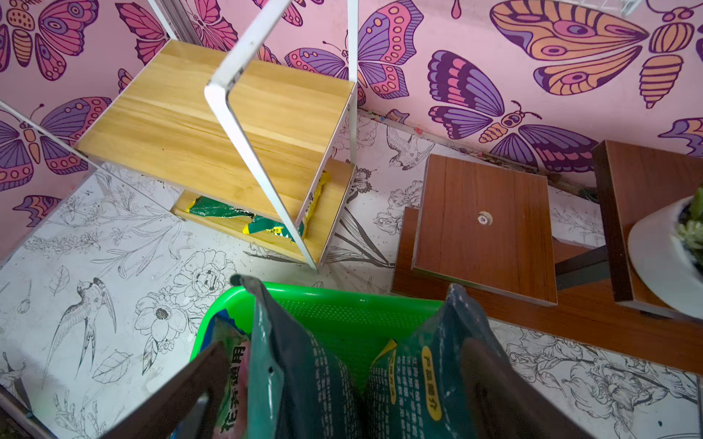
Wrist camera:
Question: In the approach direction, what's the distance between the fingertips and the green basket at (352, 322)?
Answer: 7.8 inches

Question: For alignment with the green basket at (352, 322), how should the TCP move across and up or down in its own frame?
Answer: 0.4 inches to the right; 8.1 inches down

